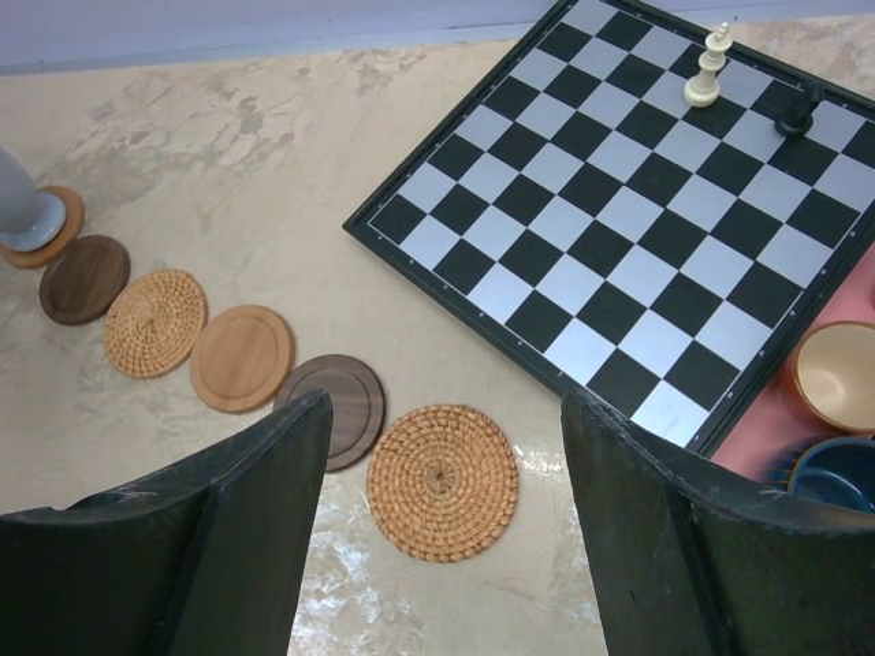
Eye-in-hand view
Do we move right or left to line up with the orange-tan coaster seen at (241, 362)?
The answer is left.

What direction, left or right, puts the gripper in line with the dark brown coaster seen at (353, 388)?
For the dark brown coaster seen at (353, 388), it's left.

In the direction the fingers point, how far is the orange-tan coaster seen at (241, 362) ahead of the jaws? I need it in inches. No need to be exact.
7 in forward.

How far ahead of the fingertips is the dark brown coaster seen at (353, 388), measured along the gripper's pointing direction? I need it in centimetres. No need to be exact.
It's 15 cm.

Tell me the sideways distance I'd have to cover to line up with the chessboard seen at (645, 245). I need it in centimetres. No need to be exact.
It comes to 14 cm to the right.

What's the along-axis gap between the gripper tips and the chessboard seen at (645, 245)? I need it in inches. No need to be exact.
8 in ahead.

